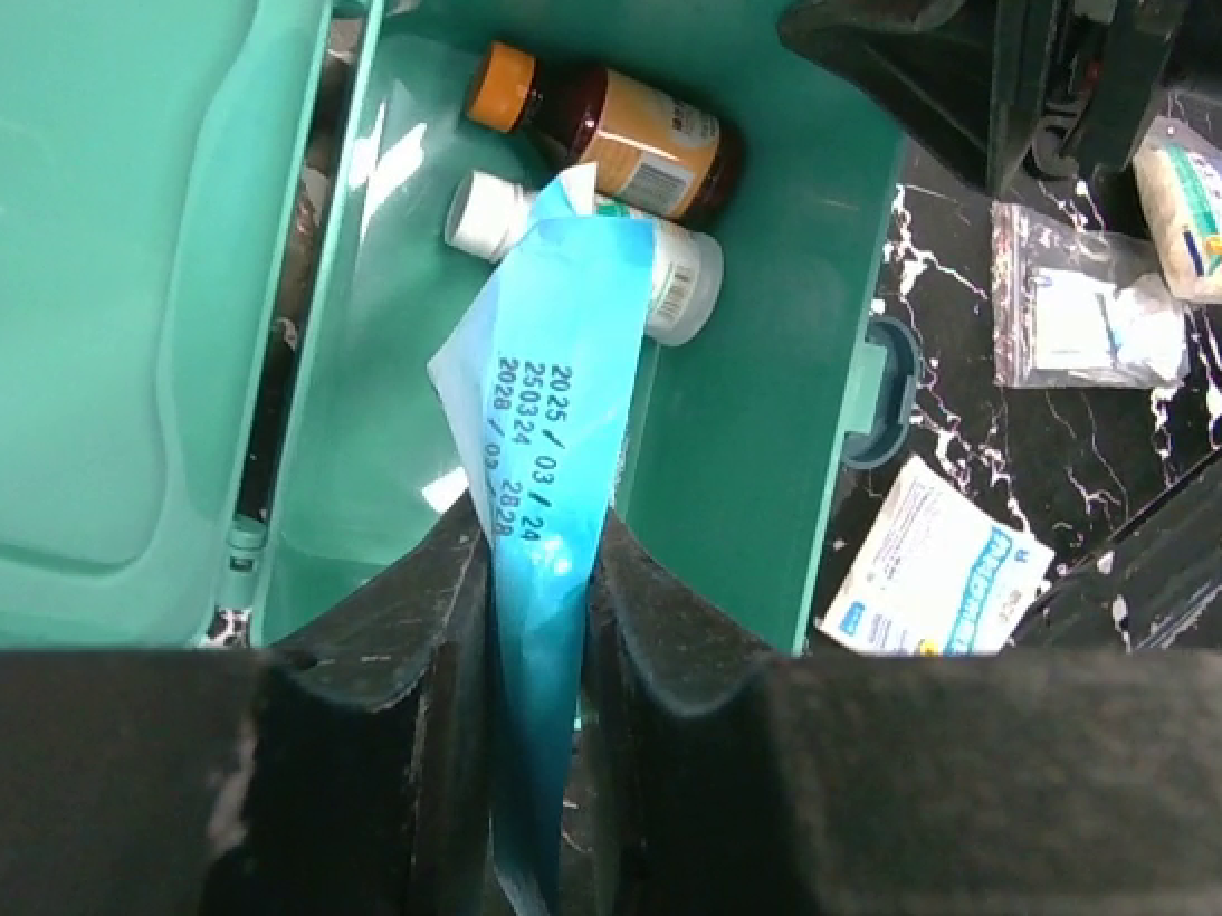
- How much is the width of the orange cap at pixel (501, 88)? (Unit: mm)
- 19mm
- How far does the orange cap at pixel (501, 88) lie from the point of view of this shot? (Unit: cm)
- 30.6cm
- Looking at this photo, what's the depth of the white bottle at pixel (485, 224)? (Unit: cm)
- 30.7cm
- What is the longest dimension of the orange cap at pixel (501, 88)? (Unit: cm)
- 2.7cm
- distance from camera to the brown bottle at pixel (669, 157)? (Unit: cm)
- 31.6cm
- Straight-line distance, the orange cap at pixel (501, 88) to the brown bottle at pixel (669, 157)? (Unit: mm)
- 65mm
